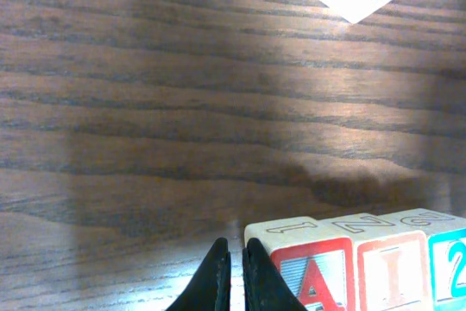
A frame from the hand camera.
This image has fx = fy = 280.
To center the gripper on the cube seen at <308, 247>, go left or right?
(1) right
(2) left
1
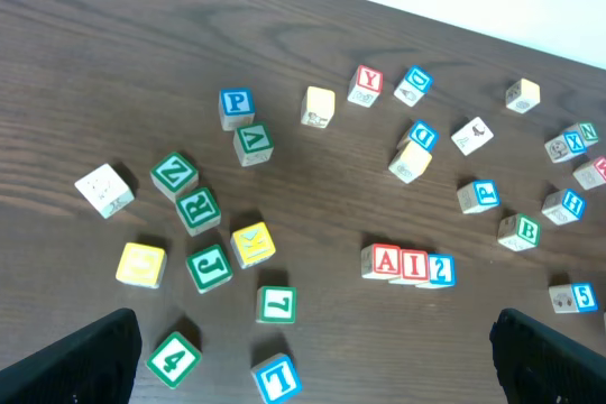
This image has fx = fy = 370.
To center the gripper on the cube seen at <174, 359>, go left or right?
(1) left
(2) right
1
